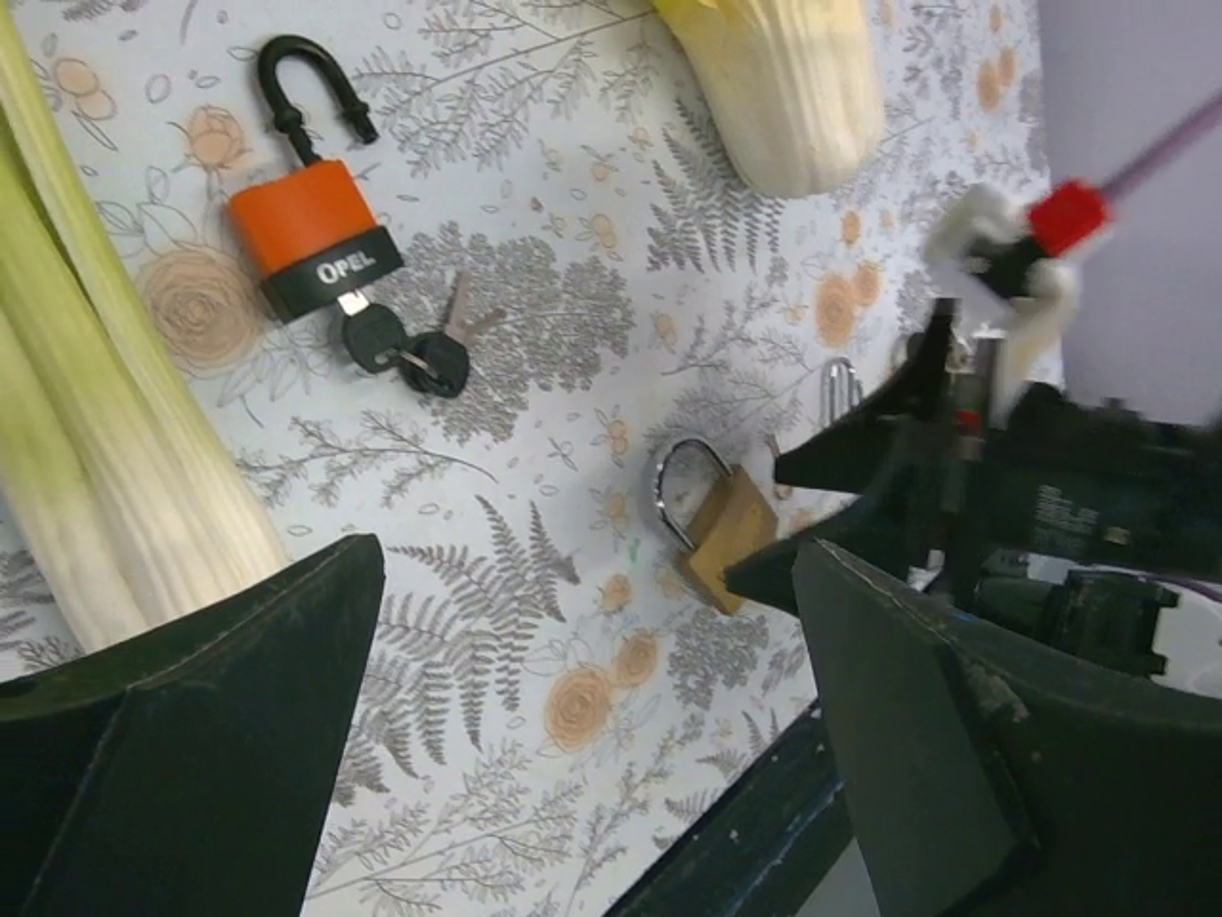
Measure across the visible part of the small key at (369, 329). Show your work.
Real span ≈ 2.1 cm
Edge pixels: (344, 345), (395, 314)
Span in the image = √((395 - 344)² + (345 - 314)²) = 60 px
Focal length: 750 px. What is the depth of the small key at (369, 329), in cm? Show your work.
Distance from the camera = focal length × real span / span in the image = 750 × 2.1 / 60 = 26.2 cm
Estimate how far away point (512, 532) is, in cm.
32.8
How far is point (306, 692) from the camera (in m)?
0.111
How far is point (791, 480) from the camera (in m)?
0.397
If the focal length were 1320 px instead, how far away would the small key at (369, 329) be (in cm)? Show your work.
Distance from the camera = focal length × real span / span in the image = 1320 × 2.1 / 60 = 46.2 cm
